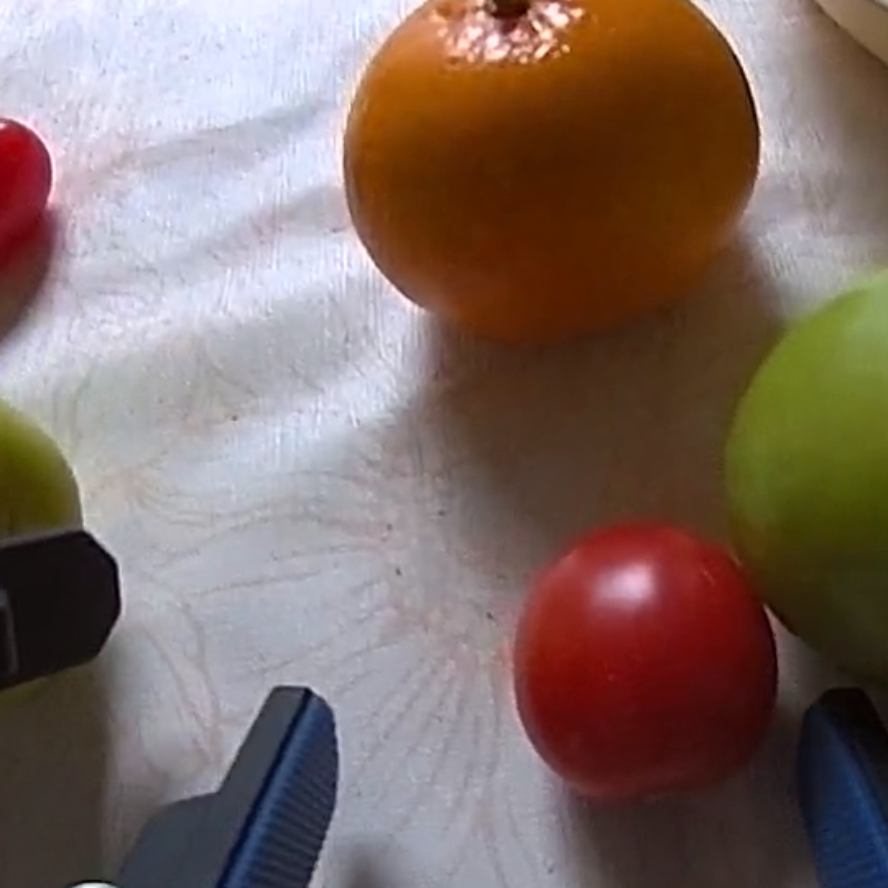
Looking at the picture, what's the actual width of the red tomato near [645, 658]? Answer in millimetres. 30 mm
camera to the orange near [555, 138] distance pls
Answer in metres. 0.122 m
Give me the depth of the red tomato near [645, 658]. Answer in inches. 4.2 in
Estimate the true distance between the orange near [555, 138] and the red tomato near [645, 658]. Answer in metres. 0.064 m
